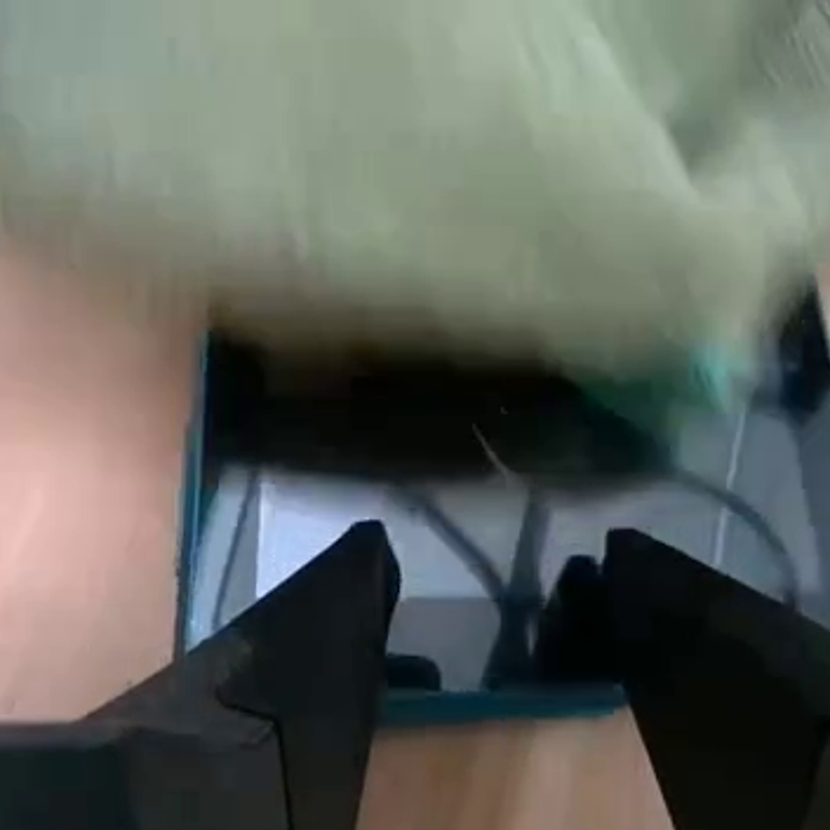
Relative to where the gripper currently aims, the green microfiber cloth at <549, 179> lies 0.6 centimeters right and 5.2 centimeters up.
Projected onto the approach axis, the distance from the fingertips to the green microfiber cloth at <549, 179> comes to 1.2 centimeters.
